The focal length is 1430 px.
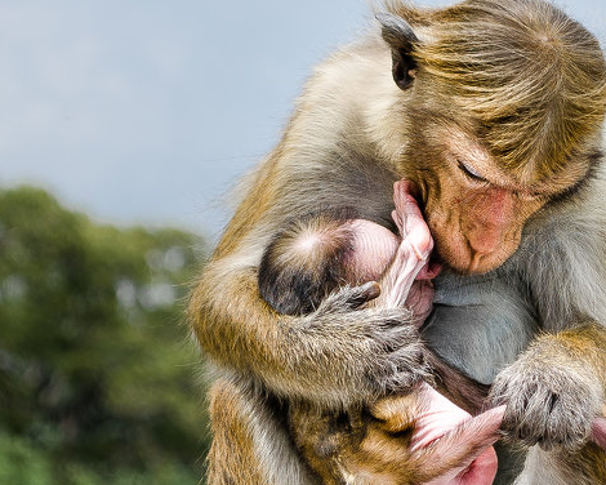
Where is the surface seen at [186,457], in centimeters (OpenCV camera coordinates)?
(-183, 338, 2233)

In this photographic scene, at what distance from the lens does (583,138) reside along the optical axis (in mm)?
3288

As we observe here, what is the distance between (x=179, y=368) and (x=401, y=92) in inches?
720

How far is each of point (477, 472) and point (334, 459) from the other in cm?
35

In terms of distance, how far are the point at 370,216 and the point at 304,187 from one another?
7.4 inches

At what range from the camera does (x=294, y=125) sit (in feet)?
12.4

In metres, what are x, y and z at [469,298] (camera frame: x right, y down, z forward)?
(0.42, 0.14, 3.62)

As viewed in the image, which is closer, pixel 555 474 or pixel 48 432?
pixel 555 474

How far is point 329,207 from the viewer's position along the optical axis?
3.64 m

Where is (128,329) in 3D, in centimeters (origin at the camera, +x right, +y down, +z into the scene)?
(-263, 131, 2134)

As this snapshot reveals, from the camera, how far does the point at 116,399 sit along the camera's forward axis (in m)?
21.3

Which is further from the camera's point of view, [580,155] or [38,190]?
[38,190]

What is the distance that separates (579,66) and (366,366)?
0.83 m

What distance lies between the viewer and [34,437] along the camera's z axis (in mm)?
21319

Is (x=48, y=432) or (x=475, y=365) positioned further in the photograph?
(x=48, y=432)

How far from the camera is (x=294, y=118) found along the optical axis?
3840 millimetres

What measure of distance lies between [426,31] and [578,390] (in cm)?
92

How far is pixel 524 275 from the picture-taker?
3738 mm

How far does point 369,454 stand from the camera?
3.25m

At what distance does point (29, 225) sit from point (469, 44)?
1814cm

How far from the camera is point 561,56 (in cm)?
323
